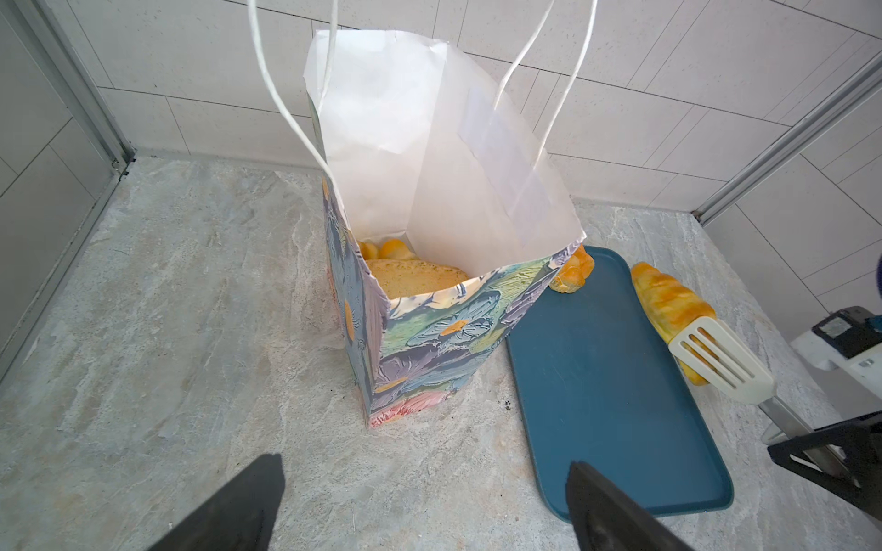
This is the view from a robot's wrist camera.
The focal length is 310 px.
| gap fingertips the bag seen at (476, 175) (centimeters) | 24.4 |
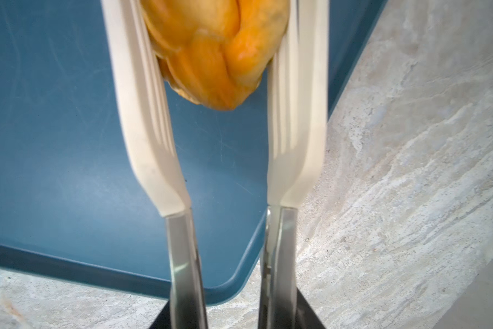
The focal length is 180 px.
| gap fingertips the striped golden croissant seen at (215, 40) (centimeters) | 10.4 |
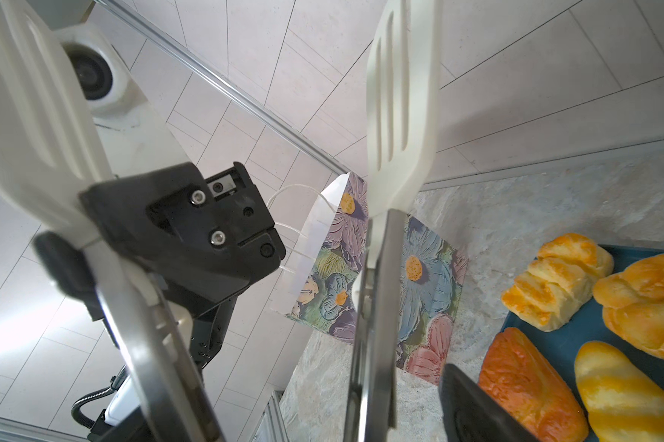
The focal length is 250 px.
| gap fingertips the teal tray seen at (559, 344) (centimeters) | 34.7 |
